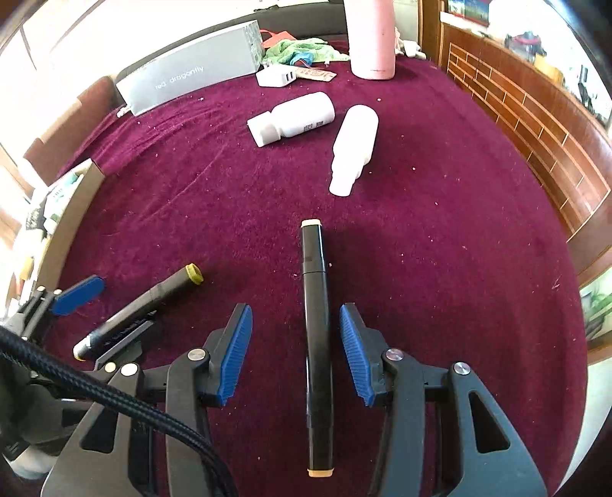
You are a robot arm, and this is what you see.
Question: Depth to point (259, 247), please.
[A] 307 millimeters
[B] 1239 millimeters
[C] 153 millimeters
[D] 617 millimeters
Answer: C

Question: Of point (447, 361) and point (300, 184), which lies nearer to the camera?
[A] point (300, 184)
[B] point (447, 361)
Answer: B

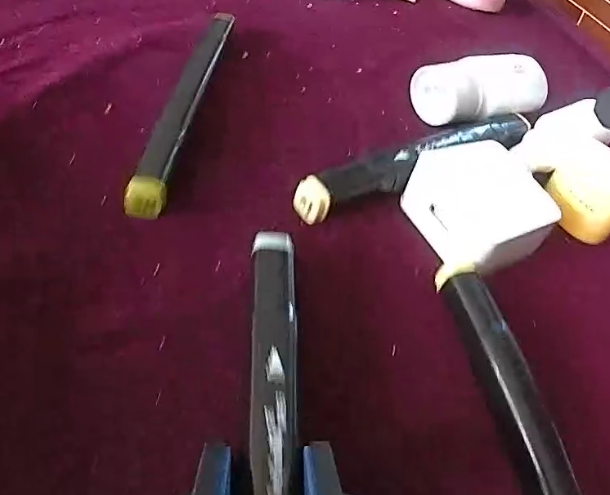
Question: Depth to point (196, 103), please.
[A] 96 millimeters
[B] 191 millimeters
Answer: B

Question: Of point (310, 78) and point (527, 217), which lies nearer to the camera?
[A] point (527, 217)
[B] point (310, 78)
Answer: A

